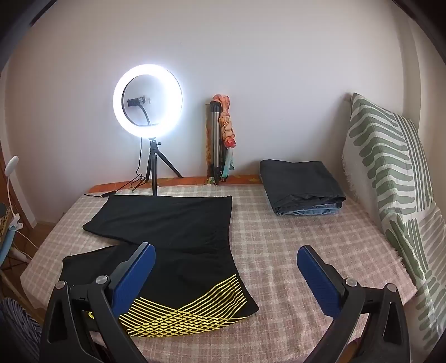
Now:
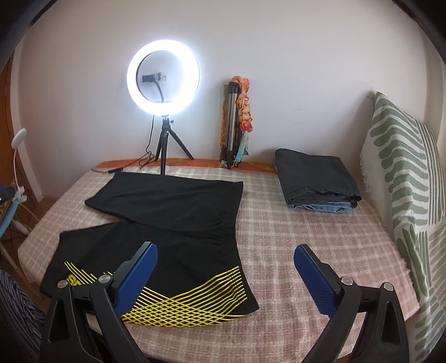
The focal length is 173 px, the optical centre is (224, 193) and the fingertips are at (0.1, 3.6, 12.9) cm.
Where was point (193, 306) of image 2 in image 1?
[199, 314]
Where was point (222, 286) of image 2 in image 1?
[223, 294]
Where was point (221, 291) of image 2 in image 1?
[223, 298]
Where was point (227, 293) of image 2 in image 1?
[228, 299]
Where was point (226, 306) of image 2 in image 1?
[229, 311]
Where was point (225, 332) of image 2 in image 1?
[231, 334]
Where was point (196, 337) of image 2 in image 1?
[206, 342]
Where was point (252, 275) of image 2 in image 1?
[250, 281]
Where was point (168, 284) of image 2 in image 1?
[174, 297]
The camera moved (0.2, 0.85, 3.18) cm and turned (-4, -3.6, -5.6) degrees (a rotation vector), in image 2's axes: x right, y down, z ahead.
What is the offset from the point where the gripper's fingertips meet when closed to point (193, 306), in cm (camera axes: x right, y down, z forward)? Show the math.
Same point in image 1: (199, 314)
Lens distortion: too large to triangulate
Estimated depth: about 23.6 cm
Right of the camera: about -5.2 cm
Down from the camera: about 18.6 cm
From the fingertips = (right, down, depth) - fingertips = (-5.2, 18.6, 23.6) - (0.1, 3.6, 12.9) = (-5.3, 15.0, 10.7) cm
Between the fingers? no
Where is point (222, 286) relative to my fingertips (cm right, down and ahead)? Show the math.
Same point in image 1: (223, 294)
Lens distortion: too large to triangulate
Estimated depth: about 26.1 cm
Right of the camera: about -0.4 cm
Down from the camera: about 15.7 cm
From the fingertips = (right, down, depth) - fingertips = (-0.4, 15.7, 26.1) - (0.1, 3.6, 12.9) = (-0.5, 12.1, 13.2) cm
Between the fingers? no
